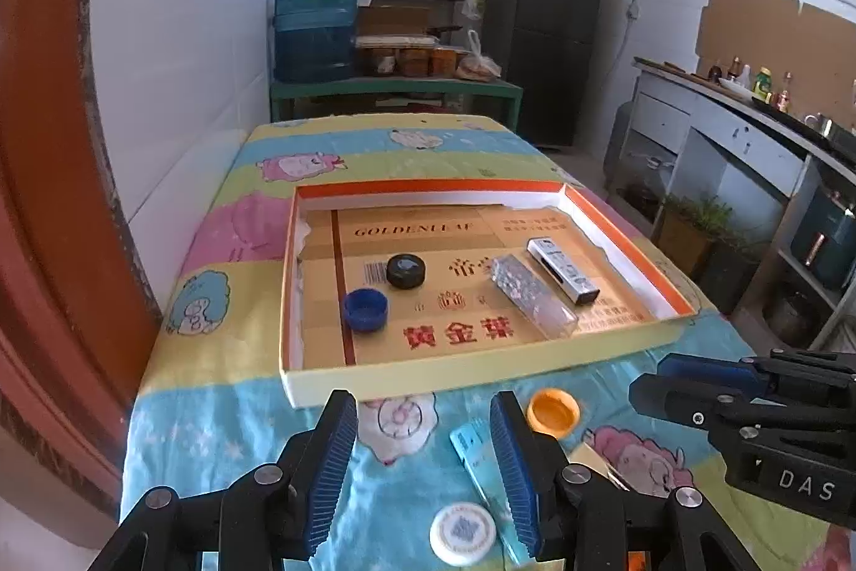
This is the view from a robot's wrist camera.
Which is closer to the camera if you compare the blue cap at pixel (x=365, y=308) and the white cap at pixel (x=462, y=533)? the white cap
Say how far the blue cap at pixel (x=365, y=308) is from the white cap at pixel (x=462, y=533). 0.157 meters
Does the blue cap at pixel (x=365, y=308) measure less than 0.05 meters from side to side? yep
